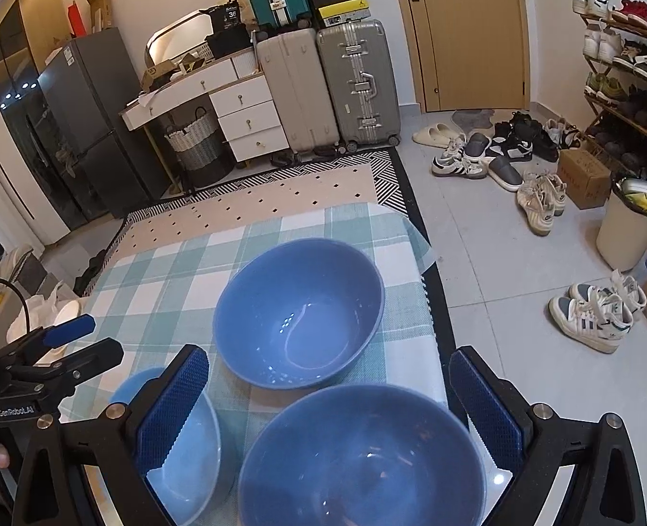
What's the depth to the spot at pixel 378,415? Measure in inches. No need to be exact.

9in.

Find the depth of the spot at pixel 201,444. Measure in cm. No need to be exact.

28cm.

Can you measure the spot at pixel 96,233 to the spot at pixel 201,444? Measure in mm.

2823mm.

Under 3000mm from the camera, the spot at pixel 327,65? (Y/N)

Y.

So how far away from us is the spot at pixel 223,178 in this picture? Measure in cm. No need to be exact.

208cm.

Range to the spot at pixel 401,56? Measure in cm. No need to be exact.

177cm.

